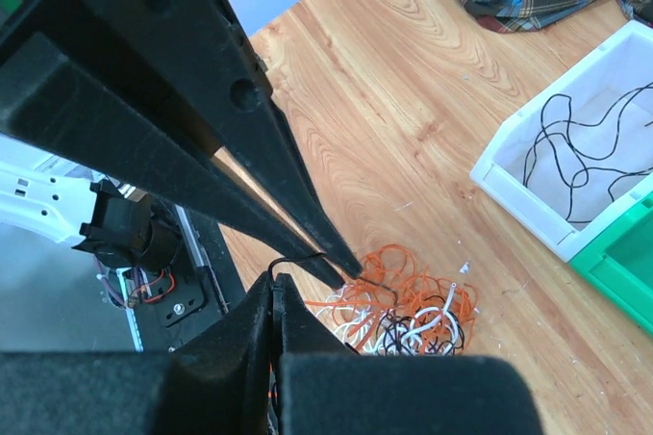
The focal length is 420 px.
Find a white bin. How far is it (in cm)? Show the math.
Pixel: (640, 57)
Edge pixels: (558, 79), (648, 191)
Apparent size = √((648 − 558)² + (191 − 79)²) = 144 px
True size ≈ 12.2 cm
Depth = focal length × true size ÷ apparent size = 420 × 12.2 ÷ 144 = 35.6 cm
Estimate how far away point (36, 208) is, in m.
0.391
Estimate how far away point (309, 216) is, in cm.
13.6
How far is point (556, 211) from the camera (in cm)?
40.1
